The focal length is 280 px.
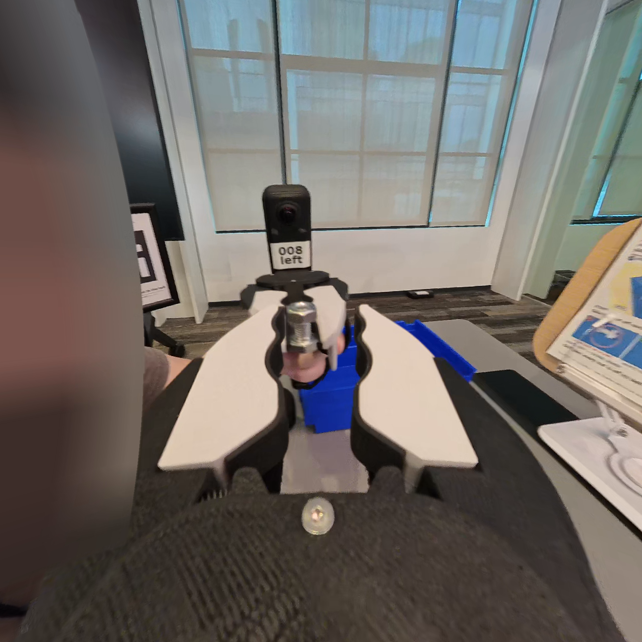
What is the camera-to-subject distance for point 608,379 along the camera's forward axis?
35.7 centimetres

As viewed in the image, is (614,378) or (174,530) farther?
(614,378)

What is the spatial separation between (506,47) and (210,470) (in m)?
3.940

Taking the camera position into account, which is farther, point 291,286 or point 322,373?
point 322,373

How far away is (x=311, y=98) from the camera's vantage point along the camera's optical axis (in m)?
2.464

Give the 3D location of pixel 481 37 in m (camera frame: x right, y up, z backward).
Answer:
(1.429, 2.526, -2.485)

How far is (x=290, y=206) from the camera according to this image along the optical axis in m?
0.254

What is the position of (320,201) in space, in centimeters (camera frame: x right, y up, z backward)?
(-0.4, 120.5, -281.6)

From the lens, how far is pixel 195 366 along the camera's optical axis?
0.297 feet

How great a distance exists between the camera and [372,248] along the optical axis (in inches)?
119.08

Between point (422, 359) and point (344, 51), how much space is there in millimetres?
3242

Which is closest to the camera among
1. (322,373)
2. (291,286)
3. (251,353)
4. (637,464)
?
(251,353)

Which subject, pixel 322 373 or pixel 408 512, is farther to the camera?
pixel 322 373

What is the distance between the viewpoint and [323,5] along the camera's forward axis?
2227mm

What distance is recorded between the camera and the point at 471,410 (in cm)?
7.5

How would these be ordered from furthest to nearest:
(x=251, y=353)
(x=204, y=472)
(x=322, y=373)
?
1. (x=322, y=373)
2. (x=251, y=353)
3. (x=204, y=472)

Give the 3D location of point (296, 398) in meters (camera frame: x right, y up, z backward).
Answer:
(-0.049, -0.157, -0.561)

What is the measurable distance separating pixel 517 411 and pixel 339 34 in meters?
3.128

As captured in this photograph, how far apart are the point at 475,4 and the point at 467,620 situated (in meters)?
3.836

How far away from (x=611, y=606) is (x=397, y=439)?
423 mm

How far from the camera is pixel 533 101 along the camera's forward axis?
2684 mm

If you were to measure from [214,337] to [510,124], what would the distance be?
3.486 metres

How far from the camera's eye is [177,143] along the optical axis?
2.376m
